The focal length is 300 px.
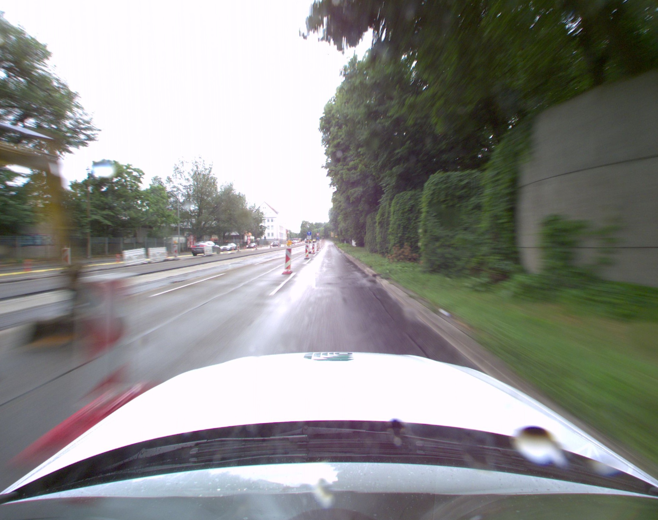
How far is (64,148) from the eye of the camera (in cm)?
421

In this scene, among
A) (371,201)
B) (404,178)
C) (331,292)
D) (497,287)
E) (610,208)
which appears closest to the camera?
(610,208)

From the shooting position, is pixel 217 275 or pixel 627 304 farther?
pixel 217 275

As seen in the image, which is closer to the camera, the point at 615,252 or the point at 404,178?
the point at 615,252

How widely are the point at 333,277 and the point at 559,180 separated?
8.25 metres

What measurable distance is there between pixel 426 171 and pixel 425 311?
52.0ft

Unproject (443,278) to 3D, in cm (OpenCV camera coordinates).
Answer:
(379, 57, 1003)

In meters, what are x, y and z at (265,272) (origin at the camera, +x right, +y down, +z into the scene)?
(-3.15, 0.60, 14.59)

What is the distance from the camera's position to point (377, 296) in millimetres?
8256

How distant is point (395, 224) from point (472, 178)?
19.6 feet

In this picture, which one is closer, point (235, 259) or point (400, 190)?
point (400, 190)

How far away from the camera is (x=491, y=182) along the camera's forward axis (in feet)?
28.0

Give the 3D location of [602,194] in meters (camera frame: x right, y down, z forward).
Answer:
(5.10, -1.21, 5.58)

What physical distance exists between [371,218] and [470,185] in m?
16.5

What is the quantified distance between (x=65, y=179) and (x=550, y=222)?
895cm

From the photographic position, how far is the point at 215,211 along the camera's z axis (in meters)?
63.8

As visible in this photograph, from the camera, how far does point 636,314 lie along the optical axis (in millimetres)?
4872

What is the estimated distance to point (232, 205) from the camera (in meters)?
64.0

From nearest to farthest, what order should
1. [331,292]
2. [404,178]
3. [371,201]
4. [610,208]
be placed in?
1. [610,208]
2. [331,292]
3. [404,178]
4. [371,201]

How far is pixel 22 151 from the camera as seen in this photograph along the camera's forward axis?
3.51 meters

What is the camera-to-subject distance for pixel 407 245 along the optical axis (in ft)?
55.3

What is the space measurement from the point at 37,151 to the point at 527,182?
30.3 feet

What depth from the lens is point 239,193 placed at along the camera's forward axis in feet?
216
